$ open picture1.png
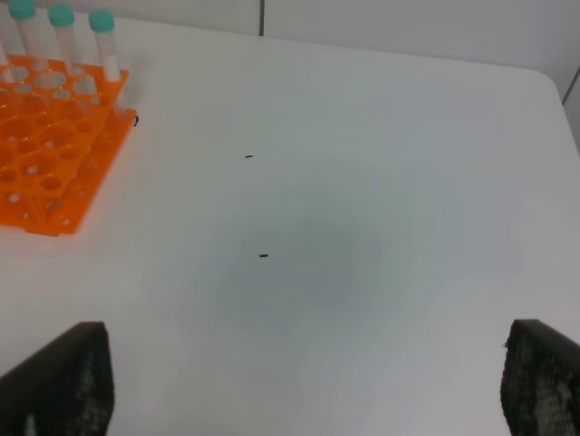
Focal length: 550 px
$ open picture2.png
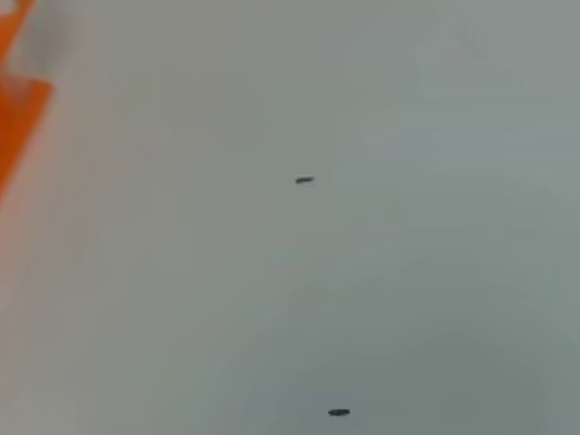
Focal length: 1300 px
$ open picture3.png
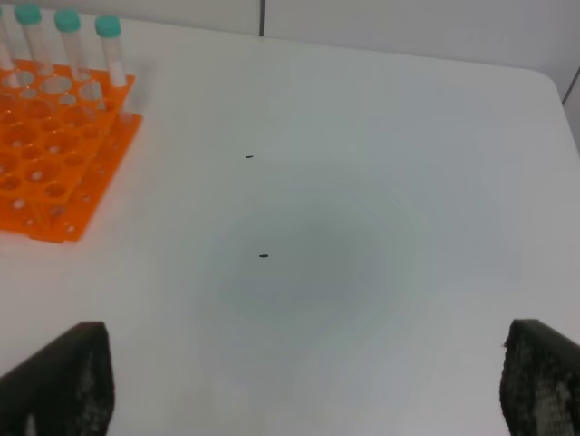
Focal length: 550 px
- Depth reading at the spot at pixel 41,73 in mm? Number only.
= 497
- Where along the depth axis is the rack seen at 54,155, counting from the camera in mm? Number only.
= 453
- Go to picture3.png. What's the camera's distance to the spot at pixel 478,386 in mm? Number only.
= 406
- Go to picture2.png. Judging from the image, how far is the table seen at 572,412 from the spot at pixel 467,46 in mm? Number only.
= 221
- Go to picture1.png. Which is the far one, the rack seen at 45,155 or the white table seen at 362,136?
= white table
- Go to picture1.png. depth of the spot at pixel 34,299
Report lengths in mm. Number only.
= 431
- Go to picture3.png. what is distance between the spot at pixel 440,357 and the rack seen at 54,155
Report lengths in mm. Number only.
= 344
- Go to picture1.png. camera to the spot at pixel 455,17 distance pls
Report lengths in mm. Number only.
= 653
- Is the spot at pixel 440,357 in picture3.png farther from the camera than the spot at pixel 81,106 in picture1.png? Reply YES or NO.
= NO.
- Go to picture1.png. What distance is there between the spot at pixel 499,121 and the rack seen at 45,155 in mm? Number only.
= 462
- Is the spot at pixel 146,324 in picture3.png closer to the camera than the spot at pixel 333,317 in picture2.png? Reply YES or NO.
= YES.
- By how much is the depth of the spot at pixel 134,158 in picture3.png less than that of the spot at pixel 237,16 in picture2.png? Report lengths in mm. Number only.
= 100
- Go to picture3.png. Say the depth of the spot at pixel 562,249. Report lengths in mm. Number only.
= 497
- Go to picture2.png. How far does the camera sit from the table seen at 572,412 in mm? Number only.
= 467
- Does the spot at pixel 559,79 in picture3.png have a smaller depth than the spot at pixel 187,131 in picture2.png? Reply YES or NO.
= NO.
